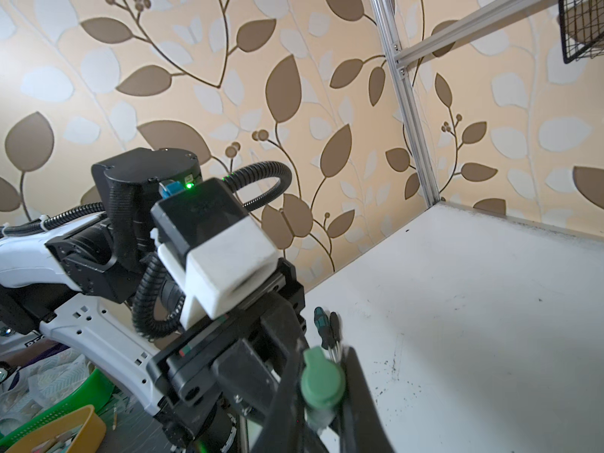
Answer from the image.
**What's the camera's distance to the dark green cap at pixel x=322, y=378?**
The depth is 7.0 cm.

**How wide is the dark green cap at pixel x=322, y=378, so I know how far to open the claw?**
That'd be about 1.2 cm.

